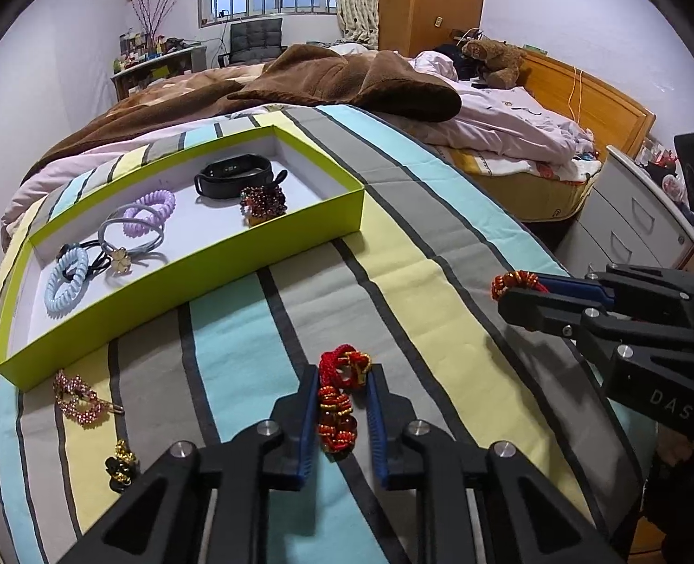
whats closer to the camera the lime-green tray at (272, 254) or the brown blanket at (346, 82)
=> the lime-green tray
Which one is more in the foreground, the spot at pixel (134, 340) or the spot at pixel (404, 458)?
=> the spot at pixel (404, 458)
How far is the lime-green tray at (272, 254) away from the brown blanket at (346, 82)? No need to be exact.
=> ~0.56 metres
Please tell me the depth of the spot at pixel (517, 310) as seen from the camera. No need to be exact.
=> ~0.12 metres
Is the spot at pixel (199, 171) nearer the camera than the spot at pixel (166, 227), or is it the reverse?
=> the spot at pixel (166, 227)
Could you tell me how far apart the spot at pixel (189, 126) and the spot at pixel (166, 227) really are? No need to be exact.
=> ~0.41 metres
